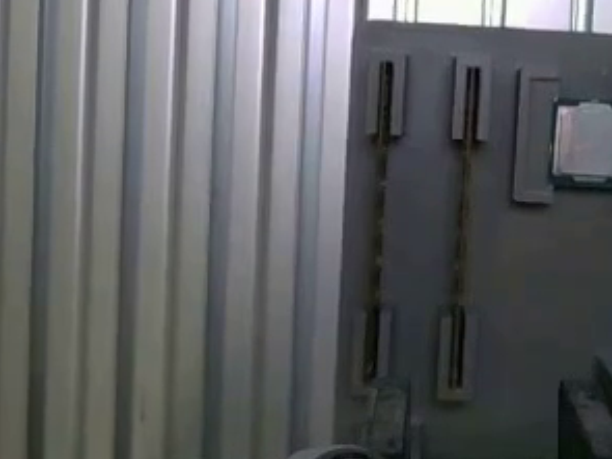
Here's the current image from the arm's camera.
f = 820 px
1. How far is the ram at pixel [463, 233] from where the picture was taken? Use millimetres. Roughly is fine. Say it as you would aloud.
three hundred fifty-four millimetres
2. Guess how far the grey holder plate at pixel [542, 329] is from the lens. Use millimetres. Roughly is fine. Say it as you would aloud.
three hundred fifty-eight millimetres
3. What's the depth to point [606, 310]? Use millimetres. Roughly is fine. Say it as you would aloud.
three hundred fifty-four millimetres
